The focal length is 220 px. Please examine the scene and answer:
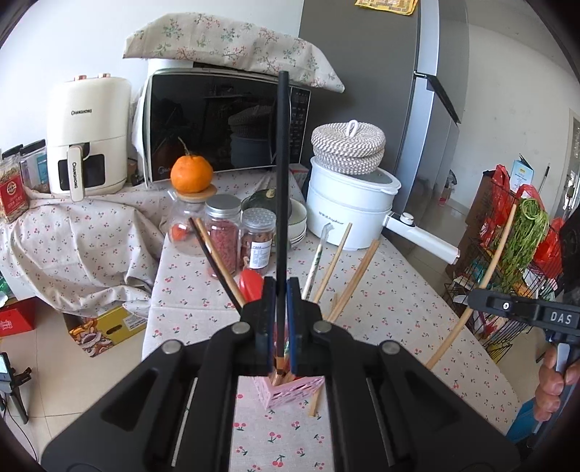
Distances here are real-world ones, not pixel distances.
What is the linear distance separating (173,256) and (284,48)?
562mm

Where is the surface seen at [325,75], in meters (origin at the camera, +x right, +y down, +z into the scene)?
(0.128, -0.434, 0.518)

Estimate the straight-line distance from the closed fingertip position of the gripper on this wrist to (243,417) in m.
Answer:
0.21

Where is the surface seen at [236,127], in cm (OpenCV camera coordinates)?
(-10.8, -24.7, 50.4)

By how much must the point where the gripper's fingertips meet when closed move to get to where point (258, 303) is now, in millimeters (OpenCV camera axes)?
(-10, -1, -34)

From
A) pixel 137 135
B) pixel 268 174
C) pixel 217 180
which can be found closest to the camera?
pixel 137 135

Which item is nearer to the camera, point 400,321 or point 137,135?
point 400,321

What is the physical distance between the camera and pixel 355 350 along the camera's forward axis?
0.211 ft

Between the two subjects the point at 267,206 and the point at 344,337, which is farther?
the point at 267,206

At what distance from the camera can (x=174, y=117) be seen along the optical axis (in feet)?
1.29

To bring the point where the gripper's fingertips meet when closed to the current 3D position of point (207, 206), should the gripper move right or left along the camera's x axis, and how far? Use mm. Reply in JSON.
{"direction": "left", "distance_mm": 109}

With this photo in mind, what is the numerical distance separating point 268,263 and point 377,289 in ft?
0.77

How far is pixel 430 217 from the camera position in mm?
1106

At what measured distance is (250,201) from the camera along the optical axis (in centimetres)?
47.5

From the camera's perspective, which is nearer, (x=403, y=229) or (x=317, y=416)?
(x=317, y=416)

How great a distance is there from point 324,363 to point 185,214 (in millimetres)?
396

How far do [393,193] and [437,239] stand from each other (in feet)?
0.52

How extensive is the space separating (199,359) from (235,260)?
33.0 centimetres

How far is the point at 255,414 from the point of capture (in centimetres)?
19.9

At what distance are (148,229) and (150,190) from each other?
0.311 ft

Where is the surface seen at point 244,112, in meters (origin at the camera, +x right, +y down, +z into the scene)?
(-0.087, -0.285, 0.493)

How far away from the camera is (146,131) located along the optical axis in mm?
376

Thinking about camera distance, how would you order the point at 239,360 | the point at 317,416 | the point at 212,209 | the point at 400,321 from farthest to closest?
the point at 400,321 → the point at 212,209 → the point at 317,416 → the point at 239,360

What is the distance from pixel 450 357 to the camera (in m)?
0.26

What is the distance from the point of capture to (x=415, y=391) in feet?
0.15

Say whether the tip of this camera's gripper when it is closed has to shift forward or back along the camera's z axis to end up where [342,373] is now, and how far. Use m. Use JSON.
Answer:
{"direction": "back", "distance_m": 0.076}

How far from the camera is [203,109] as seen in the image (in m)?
0.42
